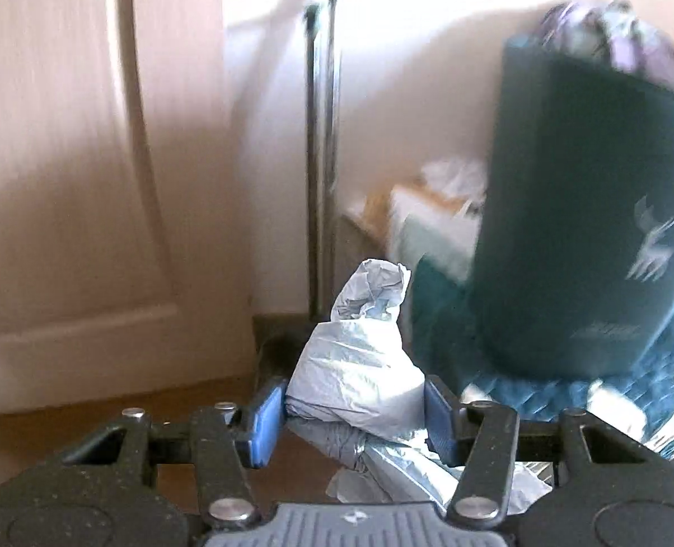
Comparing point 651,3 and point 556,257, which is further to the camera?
point 651,3

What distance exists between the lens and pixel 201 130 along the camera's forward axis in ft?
1.814

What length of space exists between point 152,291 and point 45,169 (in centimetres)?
28.7

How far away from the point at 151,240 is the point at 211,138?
0.638 feet

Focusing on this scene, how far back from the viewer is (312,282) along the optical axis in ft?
2.552

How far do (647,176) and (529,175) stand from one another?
0.095 meters

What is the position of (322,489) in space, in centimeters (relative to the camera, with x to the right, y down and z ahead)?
(-2.8, 38.8, 68.2)

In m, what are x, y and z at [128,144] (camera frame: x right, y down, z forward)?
(-0.301, -0.187, 0.530)

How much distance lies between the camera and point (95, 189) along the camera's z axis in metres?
0.550

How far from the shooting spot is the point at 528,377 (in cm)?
37.9

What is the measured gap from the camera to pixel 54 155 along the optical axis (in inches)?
19.48

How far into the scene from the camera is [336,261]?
2.719 ft

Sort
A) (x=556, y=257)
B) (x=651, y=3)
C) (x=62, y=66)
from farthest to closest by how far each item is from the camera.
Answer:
(x=651, y=3) → (x=62, y=66) → (x=556, y=257)

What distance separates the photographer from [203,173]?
1.942 feet

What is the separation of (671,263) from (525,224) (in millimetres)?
140

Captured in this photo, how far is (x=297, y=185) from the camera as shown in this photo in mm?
739

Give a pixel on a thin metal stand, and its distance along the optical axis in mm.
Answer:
[322,137], 619 mm

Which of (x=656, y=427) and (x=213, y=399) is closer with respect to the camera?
(x=656, y=427)

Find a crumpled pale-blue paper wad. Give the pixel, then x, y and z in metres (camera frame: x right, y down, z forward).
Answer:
(359,361), at (0.007, 0.029, 0.137)

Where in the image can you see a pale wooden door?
[34,165]
